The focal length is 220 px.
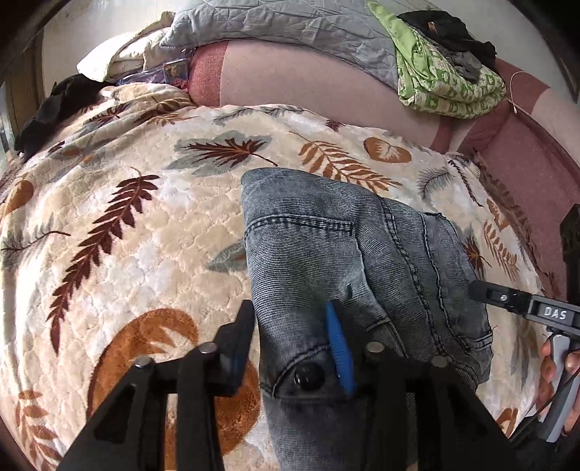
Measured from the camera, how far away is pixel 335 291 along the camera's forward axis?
12.6 cm

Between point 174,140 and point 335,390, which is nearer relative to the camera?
point 335,390

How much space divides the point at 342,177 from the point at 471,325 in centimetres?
24.0

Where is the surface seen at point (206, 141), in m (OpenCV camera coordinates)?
(-0.124, -0.161, 0.289)

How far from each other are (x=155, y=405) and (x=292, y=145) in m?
0.344

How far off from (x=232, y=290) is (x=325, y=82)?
512 millimetres

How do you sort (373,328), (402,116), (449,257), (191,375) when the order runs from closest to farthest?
1. (191,375)
2. (373,328)
3. (449,257)
4. (402,116)

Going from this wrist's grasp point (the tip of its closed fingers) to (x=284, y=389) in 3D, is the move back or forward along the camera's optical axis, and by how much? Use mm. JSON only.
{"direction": "back", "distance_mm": 45}

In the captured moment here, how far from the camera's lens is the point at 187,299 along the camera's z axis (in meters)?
0.152

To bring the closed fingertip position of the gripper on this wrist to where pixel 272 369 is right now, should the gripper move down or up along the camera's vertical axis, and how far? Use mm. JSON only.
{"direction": "down", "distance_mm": 20}

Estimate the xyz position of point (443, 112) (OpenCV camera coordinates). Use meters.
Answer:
(0.412, -0.366, 0.402)

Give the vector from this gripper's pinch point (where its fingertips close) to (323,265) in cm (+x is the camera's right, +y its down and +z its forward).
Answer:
(2.1, -2.5, 0.3)

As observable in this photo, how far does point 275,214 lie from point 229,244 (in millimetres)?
64

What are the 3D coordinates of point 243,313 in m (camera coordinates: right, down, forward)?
(-0.022, 0.031, 0.101)

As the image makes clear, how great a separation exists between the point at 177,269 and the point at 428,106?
0.621 metres

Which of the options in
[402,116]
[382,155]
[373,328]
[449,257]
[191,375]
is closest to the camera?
[191,375]

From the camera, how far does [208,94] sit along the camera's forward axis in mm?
409

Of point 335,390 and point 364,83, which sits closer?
point 335,390

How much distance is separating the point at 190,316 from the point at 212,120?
35.6 cm

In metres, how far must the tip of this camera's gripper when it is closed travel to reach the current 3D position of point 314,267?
0.028

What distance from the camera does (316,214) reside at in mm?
154

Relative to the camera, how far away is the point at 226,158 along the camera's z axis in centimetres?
26.9

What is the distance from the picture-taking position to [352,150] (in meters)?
0.345

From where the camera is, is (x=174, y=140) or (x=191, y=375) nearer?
(x=191, y=375)

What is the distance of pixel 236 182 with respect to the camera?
24.0 cm

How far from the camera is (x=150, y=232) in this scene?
179mm

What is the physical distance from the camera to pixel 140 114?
29.7 cm
